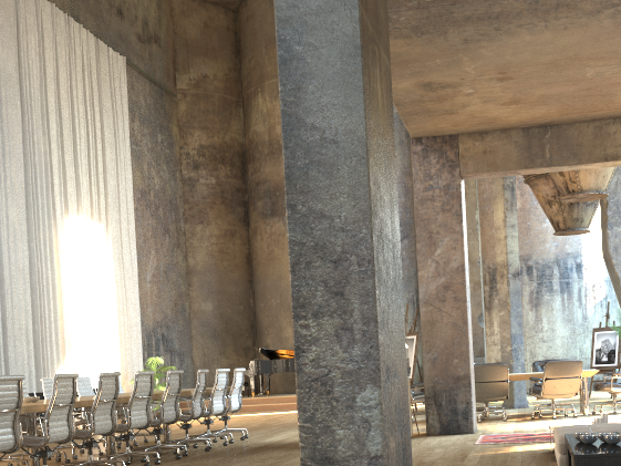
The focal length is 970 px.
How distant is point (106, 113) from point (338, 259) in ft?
62.1

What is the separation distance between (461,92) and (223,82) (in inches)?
748

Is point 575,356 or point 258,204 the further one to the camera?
point 258,204

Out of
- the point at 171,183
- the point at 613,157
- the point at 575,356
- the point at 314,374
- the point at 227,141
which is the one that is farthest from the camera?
the point at 227,141

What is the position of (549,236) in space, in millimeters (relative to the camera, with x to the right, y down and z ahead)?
(6250, 81, 25495)

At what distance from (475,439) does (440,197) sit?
3241 millimetres

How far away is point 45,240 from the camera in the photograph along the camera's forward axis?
19.5m

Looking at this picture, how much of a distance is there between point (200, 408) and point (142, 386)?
210 centimetres

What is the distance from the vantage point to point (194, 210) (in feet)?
92.2

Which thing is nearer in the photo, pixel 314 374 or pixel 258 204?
pixel 314 374

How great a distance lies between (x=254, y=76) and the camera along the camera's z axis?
28558 millimetres

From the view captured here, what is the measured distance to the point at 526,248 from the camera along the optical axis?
1006 inches

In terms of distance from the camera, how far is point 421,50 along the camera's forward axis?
9.43m

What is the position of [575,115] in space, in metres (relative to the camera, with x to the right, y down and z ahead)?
(3.22, -1.41, 12.09)

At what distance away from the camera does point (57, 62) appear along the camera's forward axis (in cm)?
2097

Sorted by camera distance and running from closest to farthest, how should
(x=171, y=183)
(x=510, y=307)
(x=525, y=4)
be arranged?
1. (x=525, y=4)
2. (x=510, y=307)
3. (x=171, y=183)

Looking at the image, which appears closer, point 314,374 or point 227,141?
point 314,374

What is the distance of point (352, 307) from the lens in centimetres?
497

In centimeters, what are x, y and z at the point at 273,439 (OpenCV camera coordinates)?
(-52, 285, 1326)

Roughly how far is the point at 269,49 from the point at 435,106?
56.6ft

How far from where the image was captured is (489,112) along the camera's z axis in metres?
11.8

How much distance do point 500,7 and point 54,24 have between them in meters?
14.5

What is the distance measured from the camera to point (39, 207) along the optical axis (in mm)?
19383
